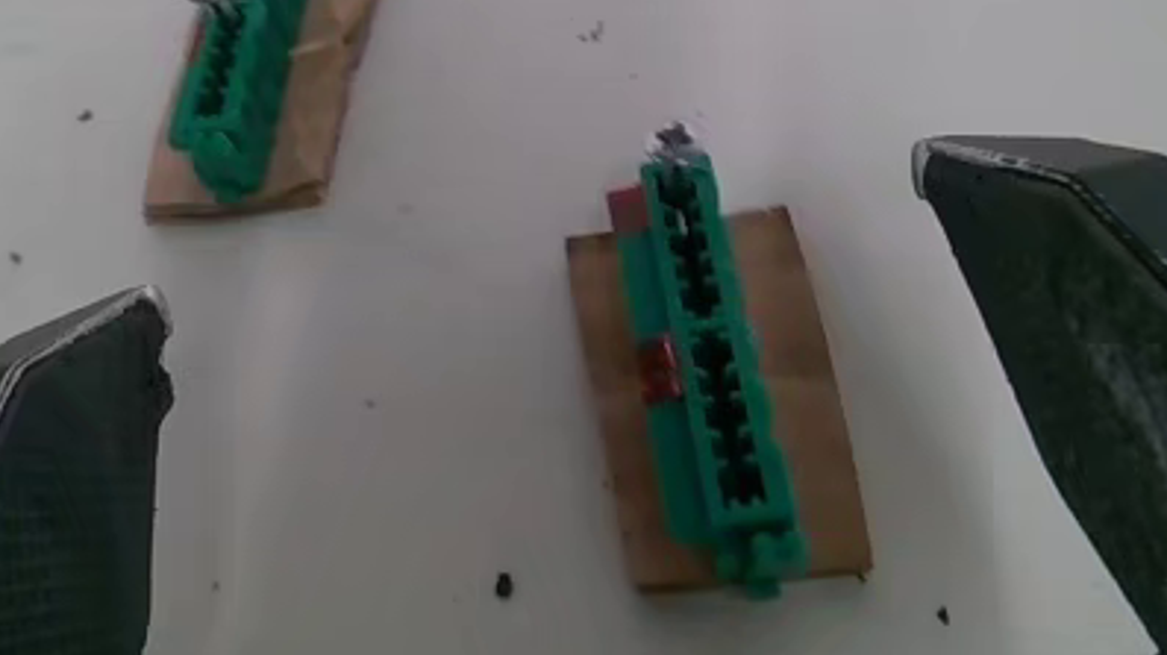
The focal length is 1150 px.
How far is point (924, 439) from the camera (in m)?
0.110
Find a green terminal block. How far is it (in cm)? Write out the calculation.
Location: (727, 483)
Endpoints: (645, 165), (752, 595)
Size in the image = sqrt((752 - 645)^2 + (595 - 165)^2) = 443 px
Real size ≈ 4.4 cm
Distance from the camera = focal length * real size / size in the image = 1150 * 4.4 / 443 = 11.4 cm
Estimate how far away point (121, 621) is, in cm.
8.4
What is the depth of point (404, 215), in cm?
13.7
